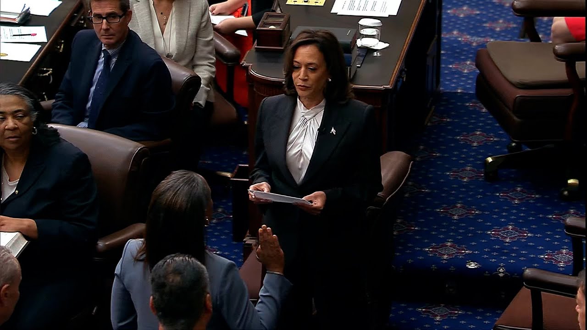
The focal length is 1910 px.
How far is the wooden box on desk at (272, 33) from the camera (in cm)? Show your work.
Opposite edges: (272, 12), (272, 50)
True span ≈ 17.9 cm
Span in the image = 50 − 12 = 38 px
Distance = focal length × true span ÷ span in the image = 1910 × 17.9 ÷ 38 = 899.7 cm
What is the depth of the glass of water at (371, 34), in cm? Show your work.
Opposite edges: (370, 18), (370, 47)
True span ≈ 14.5 cm
Span in the image = 47 − 18 = 29 px
Distance = focal length × true span ÷ span in the image = 1910 × 14.5 ÷ 29 = 955.0 cm
